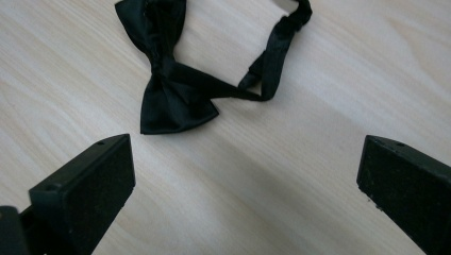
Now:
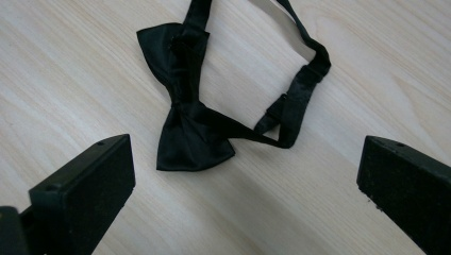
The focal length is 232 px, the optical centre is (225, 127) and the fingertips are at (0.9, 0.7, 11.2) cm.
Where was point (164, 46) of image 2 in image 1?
[141, 14]
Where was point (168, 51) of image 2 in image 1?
[144, 18]
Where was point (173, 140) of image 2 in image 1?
[156, 104]
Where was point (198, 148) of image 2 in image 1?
[180, 110]
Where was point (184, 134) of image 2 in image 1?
[166, 98]
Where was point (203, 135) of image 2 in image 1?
[185, 97]
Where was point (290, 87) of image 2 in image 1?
[269, 40]
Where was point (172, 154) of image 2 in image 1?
[155, 118]
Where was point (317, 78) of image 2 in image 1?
[296, 26]
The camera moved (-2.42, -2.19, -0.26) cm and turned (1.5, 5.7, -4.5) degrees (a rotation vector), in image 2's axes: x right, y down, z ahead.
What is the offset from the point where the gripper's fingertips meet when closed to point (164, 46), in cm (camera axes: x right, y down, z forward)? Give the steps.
In image 1: (141, 14)
Lens distortion: small
Without the rotation = (141, 14) rotated by (-1.5, -5.7, 4.5) degrees = (124, 10)
Shift in x = 124 − 164 = -40 px
Pixels from centre = 124 − 225 = -101 px
Depth = (focal length × move right − pixels from centre × move ahead) ÷ shift = (232 × (-2.42) − (-101) × (-0.26)) ÷ (-40) = (-561.44 − 26.26) ÷ (-40) = -587.7 ÷ (-40) = 14.7 cm
Right of the camera = (x − centre x) × depth ÷ focal length = (164 − 225) × 14.7 ÷ 232 = -3.9 cm
Down from the camera = (y − centre y) × depth ÷ focal length = (46 − 127) × 14.7 ÷ 232 = -5.1 cm
From the fingertips = (right, down, depth) − fingertips = (-3.9, -5.1, 14.7) − (0.9, 0.7, 11.2) = (-4.8, -5.8, 3.5) cm
Between the fingers? no
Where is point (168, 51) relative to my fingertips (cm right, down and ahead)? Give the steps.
In image 1: (144, 18)
Lens distortion: small
Without the rotation = (144, 18) rotated by (-1.5, -5.7, 4.5) degrees = (127, 14)
Shift in x = 127 − 168 = -41 px
Pixels from centre = 127 − 225 = -98 px
Depth = (focal length × move right − pixels from centre × move ahead) ÷ shift = (232 × (-2.42) − (-98) × (-0.26)) ÷ (-41) = (-561.44 − 25.48) ÷ (-41) = -586.92 ÷ (-41) = 14.3 cm
Right of the camera = (x − centre x) × depth ÷ focal length = (168 − 225) × 14.3 ÷ 232 = -3.5 cm
Down from the camera = (y − centre y) × depth ÷ focal length = (51 − 127) × 14.3 ÷ 232 = -4.7 cm
From the fingertips = (right, down, depth) − fingertips = (-3.5, -4.7, 14.3) − (0.9, 0.7, 11.2) = (-4.4, -5.4, 3.1) cm
Between the fingers? no
